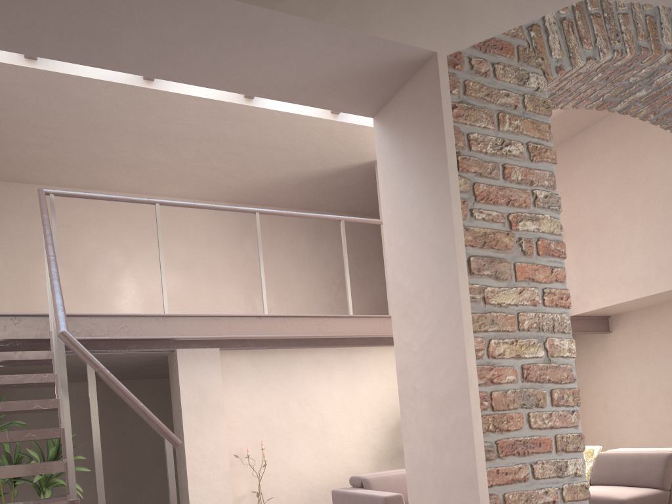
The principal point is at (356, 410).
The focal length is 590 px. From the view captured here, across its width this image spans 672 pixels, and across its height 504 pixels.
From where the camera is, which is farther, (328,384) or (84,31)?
(328,384)

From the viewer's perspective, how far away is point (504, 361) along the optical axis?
5.87ft

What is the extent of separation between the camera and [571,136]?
686cm

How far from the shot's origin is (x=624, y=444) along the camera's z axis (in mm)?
7354

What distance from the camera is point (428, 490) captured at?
1928 mm

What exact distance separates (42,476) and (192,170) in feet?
13.1

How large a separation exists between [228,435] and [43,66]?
343 cm

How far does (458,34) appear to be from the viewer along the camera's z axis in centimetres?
177

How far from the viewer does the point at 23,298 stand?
6.71 meters

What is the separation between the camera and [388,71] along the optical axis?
5.91ft

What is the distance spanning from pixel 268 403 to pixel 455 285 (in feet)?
14.7

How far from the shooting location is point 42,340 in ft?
14.6

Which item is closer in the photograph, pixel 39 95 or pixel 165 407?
pixel 39 95

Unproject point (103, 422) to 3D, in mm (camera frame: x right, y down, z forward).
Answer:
(-3208, 144, 7548)

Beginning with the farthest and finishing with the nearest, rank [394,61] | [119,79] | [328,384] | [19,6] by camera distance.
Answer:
1. [328,384]
2. [119,79]
3. [394,61]
4. [19,6]

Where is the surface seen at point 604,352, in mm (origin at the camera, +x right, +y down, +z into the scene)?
(3137, -745, 7527)

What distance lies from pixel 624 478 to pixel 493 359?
428 centimetres

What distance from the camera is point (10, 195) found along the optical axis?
6.71 metres

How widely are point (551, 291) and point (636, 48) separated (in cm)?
107

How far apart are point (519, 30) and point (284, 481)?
478 centimetres

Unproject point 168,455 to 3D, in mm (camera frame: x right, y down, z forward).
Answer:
(-877, 207, 2786)

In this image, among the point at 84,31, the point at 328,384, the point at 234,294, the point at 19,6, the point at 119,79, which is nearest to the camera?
the point at 19,6
